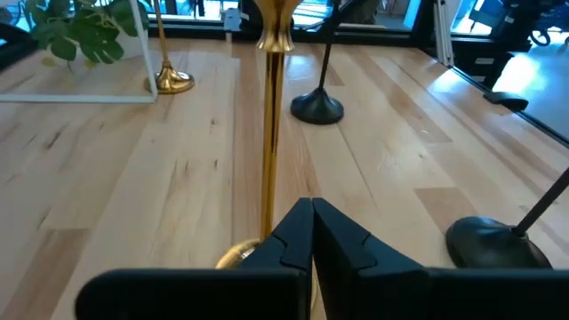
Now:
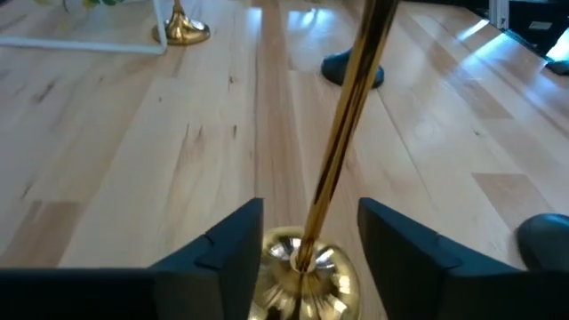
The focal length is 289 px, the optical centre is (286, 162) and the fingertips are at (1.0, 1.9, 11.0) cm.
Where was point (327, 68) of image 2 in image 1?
[295, 107]
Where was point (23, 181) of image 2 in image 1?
[37, 214]
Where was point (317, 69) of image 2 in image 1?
[287, 109]
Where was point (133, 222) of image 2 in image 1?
[132, 241]
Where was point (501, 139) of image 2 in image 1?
[441, 159]
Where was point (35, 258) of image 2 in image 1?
[51, 274]
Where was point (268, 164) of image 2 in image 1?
[244, 190]
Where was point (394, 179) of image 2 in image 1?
[348, 197]
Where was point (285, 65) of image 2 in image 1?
[259, 107]
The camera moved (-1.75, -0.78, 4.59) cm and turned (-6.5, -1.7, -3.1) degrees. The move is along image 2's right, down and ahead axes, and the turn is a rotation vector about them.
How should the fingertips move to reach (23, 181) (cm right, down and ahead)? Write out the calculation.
Match in image 1: (37, 214)
Lens distortion: small
Without the rotation = (37, 214) rotated by (6.5, 1.7, 3.1) degrees = (53, 167)
Disparity in x = 53 - 23 = 30 px
Pixels from centre = 53 - 286 = -233 px
Depth = (focal length × move right - pixels from centre × move ahead) / disparity = (289 × (-1.75) - (-233) × 4.59) / 30 = (-505.75 - (-1069.47)) / 30 = 563.72 / 30 = 18.8 cm
Right of the camera ≈ -17.4 cm
Down from the camera ≈ 1.3 cm
Offset = (right, down, depth) - fingertips = (-17.4, 1.3, 18.8) - (1.0, 1.9, 11.0) = (-18.4, -0.6, 7.8) cm
Would closing now pinch that exact spot? no
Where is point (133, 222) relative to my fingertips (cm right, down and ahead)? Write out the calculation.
Match in image 1: (132, 241)
Lens distortion: small
Without the rotation = (132, 241) rotated by (6.5, 1.7, 3.1) degrees = (143, 198)
Disparity in y = 198 - 222 = -24 px
Pixels from centre = 198 - 162 = 36 px
Depth = (focal length × move down - pixels from centre × move ahead) / disparity = (289 × (-0.78) - 36 × 4.59) / (-24) = (-225.42 - 165.24) / (-24) = -390.66 / (-24) = 16.3 cm
Right of the camera = (x - centre x) × depth / focal length = (133 - 286) × 16.3 / 289 = -8.6 cm
Down from the camera = (y - centre y) × depth / focal length = (222 - 162) × 16.3 / 289 = 3.4 cm
Offset = (right, down, depth) - fingertips = (-8.6, 3.4, 16.3) - (1.0, 1.9, 11.0) = (-9.6, 1.5, 5.3) cm
Would closing now pinch that exact spot? no
